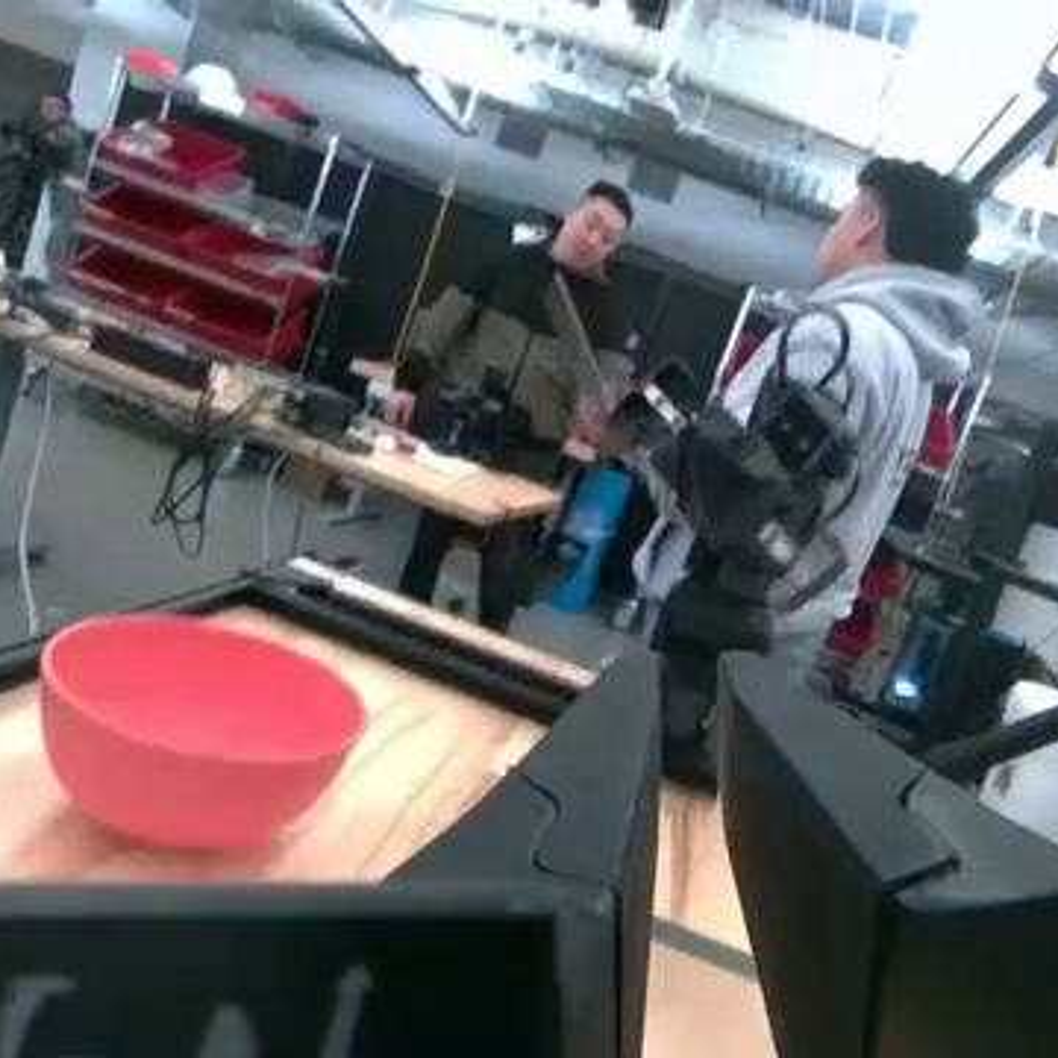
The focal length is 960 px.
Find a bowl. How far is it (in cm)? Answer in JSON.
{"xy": [204, 721], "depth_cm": 50.5}
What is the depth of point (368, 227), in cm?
472.2
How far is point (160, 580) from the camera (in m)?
3.01
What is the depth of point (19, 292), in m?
2.38
